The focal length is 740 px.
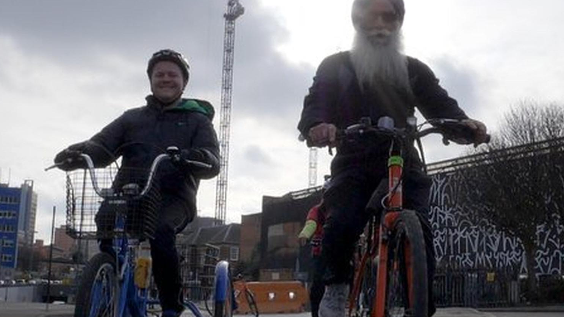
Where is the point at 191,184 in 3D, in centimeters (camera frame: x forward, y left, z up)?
(501, 61, -18)

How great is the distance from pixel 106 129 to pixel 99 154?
1.16 ft

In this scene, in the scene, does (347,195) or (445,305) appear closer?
(347,195)

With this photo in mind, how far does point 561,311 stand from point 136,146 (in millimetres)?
20490

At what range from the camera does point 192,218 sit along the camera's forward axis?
5024mm

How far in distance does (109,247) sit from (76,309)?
0.68 m

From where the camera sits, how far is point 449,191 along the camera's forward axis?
4075 centimetres

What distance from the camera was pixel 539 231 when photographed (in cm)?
3479

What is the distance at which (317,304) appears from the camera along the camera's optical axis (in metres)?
5.71

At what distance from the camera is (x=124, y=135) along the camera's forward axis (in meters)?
5.08

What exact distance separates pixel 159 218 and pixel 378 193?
1534 mm

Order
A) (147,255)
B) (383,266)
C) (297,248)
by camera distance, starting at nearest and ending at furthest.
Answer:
(383,266), (147,255), (297,248)

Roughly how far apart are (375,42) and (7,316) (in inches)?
629

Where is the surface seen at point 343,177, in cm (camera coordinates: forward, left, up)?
(403, -33, -10)

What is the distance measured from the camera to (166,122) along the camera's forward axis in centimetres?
511

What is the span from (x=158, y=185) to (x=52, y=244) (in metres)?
1.33

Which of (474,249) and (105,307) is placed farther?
(474,249)

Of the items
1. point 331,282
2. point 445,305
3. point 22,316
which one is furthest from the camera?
point 445,305

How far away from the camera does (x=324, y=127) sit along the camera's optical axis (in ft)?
12.1

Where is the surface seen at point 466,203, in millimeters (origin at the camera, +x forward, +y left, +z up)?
(33110, -8254, -2023)

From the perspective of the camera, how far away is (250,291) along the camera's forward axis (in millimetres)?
15790

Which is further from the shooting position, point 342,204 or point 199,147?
point 199,147

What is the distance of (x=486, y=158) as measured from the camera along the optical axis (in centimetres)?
3172
